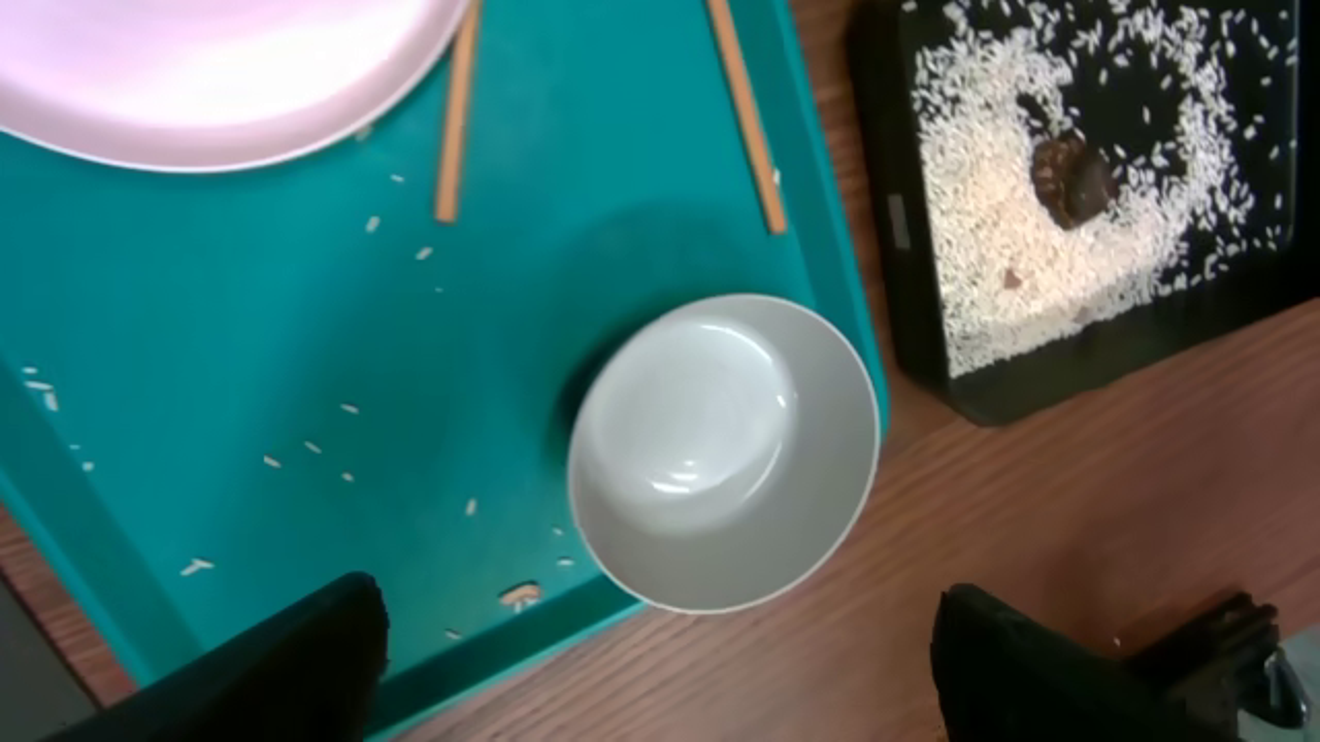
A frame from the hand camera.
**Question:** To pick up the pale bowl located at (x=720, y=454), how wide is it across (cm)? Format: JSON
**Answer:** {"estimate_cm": 12.0}

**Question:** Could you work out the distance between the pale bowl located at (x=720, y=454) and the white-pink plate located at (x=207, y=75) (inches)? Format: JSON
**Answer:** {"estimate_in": 8.9}

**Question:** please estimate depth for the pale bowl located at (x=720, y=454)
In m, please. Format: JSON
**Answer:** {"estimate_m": 0.289}

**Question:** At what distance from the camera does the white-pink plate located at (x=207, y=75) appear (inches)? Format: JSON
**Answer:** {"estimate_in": 8.2}

